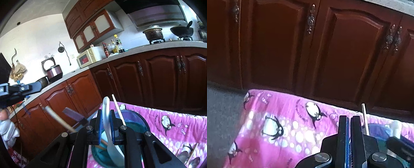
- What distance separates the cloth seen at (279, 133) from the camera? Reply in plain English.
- Roughly 38.4 centimeters from the viewpoint.
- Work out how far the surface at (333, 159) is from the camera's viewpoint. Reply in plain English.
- Around 8.6 centimeters.
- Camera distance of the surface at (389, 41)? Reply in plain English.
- The camera is 84.3 centimeters from the surface at (389, 41).
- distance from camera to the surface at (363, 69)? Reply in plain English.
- Its depth is about 96.7 centimeters.
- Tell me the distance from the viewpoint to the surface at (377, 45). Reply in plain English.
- About 87.0 centimeters from the camera.
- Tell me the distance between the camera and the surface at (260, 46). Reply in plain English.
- 96.4 centimeters, roughly.
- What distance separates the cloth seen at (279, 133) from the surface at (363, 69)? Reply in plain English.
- I'd say 70.8 centimeters.
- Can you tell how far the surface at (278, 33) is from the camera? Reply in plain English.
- That's 90.5 centimeters.
